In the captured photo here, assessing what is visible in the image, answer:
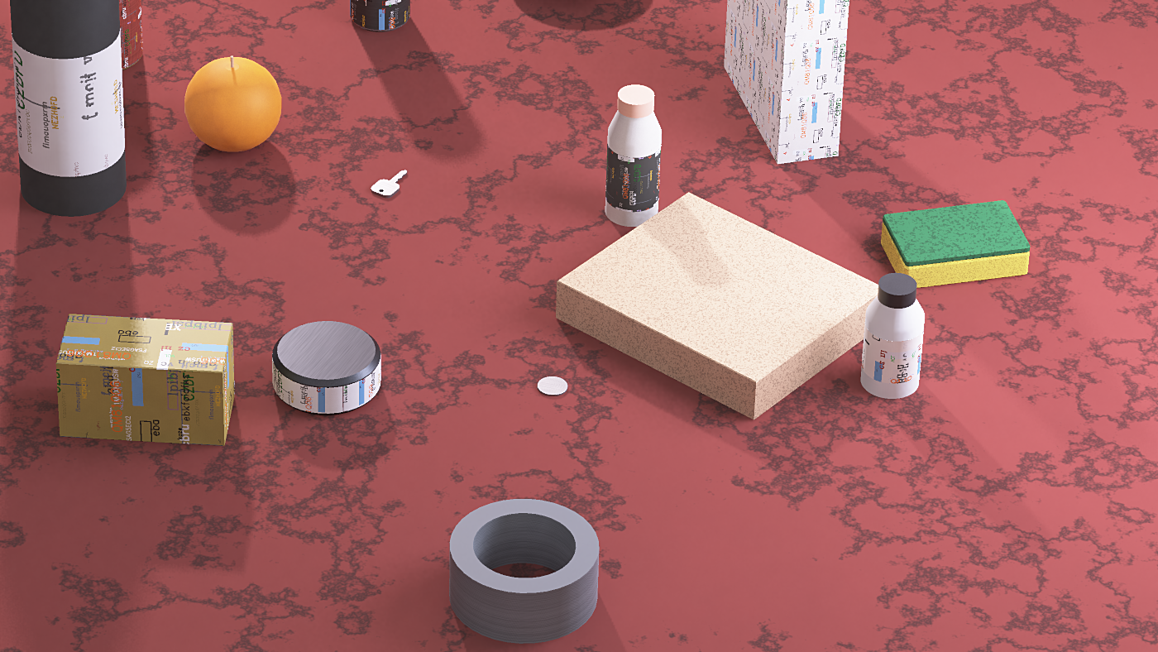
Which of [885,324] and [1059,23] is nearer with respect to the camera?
[885,324]

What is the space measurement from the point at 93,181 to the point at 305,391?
32.9cm

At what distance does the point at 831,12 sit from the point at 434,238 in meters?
0.379

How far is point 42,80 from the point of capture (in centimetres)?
365.9

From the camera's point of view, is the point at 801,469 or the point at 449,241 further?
the point at 449,241

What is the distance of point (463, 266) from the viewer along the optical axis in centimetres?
369.3

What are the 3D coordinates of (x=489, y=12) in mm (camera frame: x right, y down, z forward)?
(-80, -278, 4005)

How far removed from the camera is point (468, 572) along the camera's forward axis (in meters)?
3.301

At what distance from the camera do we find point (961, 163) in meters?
3.832

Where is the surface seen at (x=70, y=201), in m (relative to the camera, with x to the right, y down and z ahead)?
(-0.419, -0.103, 3.726)

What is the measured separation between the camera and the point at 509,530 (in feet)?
11.042

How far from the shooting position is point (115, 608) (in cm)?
333.2

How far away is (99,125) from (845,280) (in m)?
0.623

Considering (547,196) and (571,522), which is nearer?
(571,522)

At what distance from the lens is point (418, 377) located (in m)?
3.569

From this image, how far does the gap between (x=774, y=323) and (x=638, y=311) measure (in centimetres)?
10.9

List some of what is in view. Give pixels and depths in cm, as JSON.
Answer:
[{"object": "coin", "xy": [552, 386], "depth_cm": 356.0}, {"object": "can", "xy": [326, 368], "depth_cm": 351.7}]

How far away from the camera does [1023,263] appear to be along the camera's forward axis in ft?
12.115
